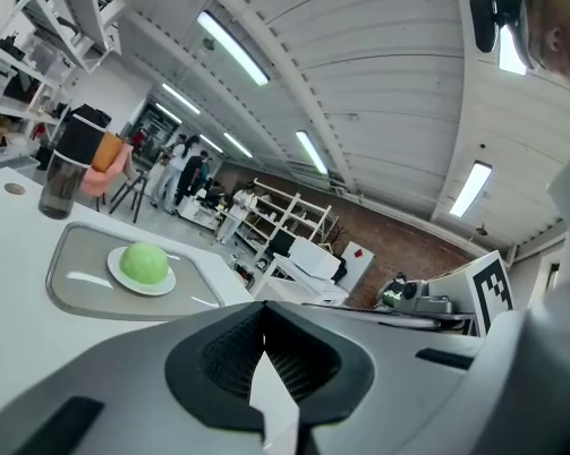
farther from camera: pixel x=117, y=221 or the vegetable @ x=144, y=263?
pixel x=117, y=221
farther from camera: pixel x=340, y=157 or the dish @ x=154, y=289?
pixel x=340, y=157
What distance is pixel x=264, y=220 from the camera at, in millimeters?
4886 millimeters
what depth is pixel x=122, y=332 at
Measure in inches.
6.4 inches
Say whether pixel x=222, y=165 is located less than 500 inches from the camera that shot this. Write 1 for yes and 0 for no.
1
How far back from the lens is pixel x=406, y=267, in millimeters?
3127 millimeters
